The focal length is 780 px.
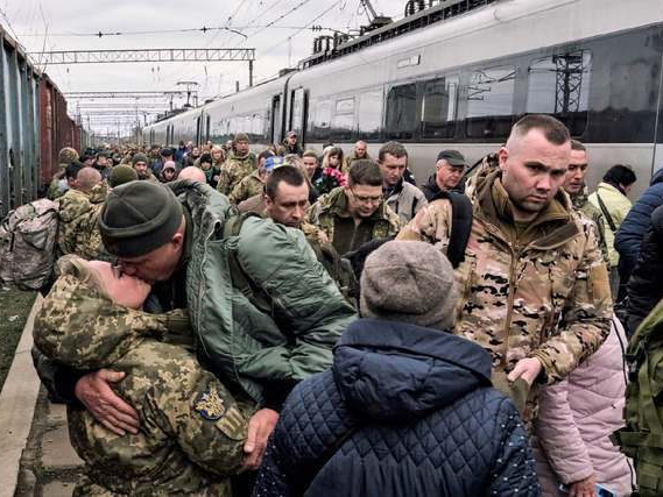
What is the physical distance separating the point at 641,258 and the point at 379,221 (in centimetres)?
183

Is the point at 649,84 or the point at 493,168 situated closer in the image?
the point at 493,168

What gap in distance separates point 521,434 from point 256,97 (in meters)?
21.7

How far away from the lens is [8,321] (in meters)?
9.08

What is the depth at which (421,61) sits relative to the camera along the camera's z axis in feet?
37.8

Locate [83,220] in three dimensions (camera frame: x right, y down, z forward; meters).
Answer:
(-1.75, -0.20, 5.52)

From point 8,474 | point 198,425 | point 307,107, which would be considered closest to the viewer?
point 198,425

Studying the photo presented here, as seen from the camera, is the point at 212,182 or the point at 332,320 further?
the point at 212,182

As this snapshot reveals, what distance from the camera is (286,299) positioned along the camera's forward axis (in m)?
2.30

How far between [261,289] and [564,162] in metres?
1.18

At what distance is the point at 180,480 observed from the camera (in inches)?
89.9

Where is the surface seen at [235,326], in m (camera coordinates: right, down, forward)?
(-0.28, 0.23, 2.29)

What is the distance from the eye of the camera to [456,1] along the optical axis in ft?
35.8

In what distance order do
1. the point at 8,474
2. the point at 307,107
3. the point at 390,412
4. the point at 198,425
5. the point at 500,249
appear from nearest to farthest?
the point at 390,412, the point at 198,425, the point at 500,249, the point at 8,474, the point at 307,107

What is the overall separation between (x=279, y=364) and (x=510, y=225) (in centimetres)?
101

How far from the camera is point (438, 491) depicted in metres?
1.73

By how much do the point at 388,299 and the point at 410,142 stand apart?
1026 centimetres

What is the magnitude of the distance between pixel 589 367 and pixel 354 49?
43.8ft

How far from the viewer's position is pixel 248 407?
235 centimetres

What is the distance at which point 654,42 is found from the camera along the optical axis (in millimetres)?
6866

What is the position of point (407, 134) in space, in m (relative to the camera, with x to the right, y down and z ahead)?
(1.17, -1.77, 12.02)

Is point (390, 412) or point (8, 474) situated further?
point (8, 474)

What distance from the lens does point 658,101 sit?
6.83m
